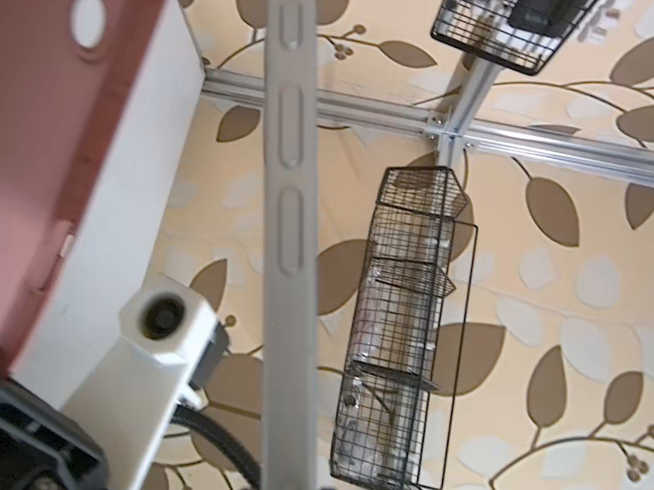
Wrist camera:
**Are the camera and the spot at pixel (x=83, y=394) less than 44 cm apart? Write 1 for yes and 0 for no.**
1

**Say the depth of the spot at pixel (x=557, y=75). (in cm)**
Somewhere near 65.3 cm.

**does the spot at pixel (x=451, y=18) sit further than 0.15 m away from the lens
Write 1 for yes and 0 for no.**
1

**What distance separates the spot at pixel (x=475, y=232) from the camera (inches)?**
Looks like 29.6 in.

